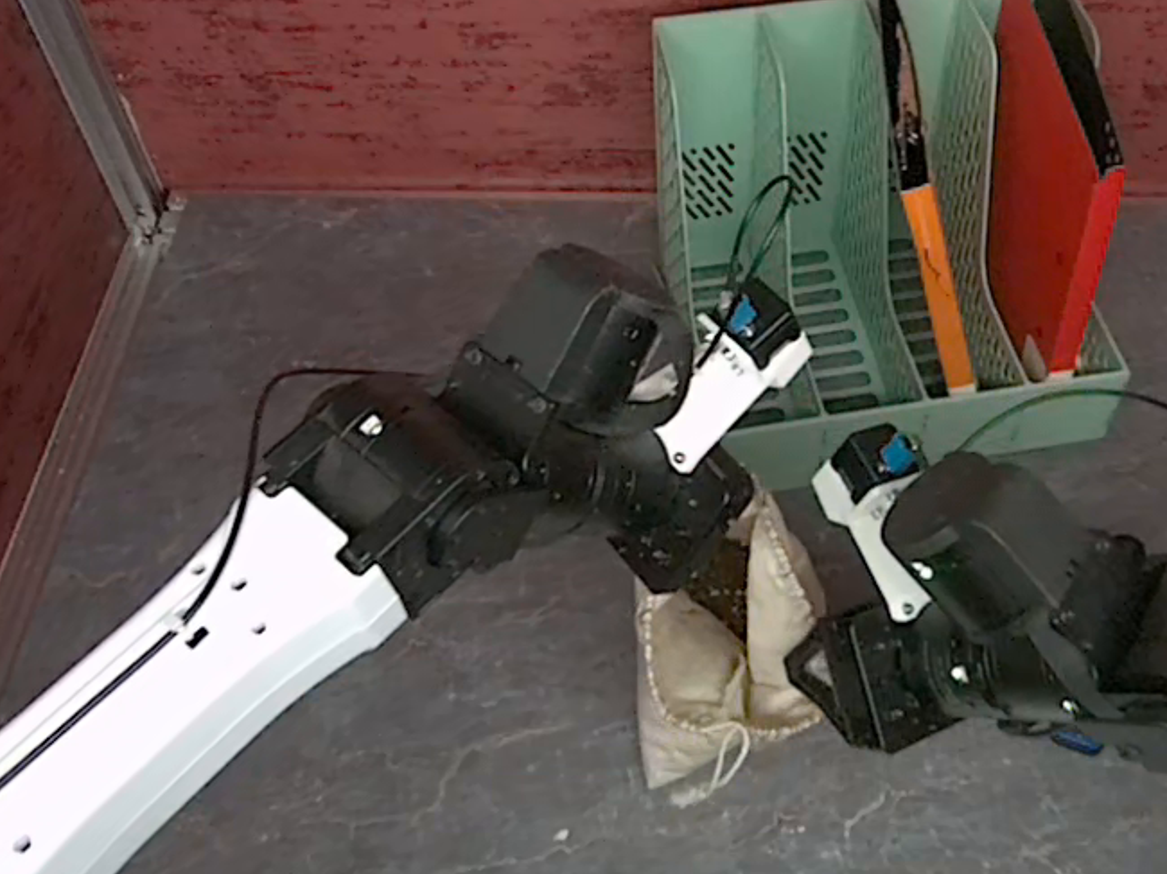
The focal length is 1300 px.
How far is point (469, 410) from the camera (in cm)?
53.5
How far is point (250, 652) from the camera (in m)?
0.443
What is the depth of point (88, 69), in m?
1.121
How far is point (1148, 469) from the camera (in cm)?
104.8
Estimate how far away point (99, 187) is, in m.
1.213
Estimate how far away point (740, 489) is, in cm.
61.5
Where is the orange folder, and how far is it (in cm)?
(898, 52), 90.2 cm
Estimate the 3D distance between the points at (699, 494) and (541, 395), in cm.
12.6
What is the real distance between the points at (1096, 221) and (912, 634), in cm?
36.0
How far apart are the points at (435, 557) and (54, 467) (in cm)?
76.8
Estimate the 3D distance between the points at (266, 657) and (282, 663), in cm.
0.9
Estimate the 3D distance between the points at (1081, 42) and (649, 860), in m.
0.628
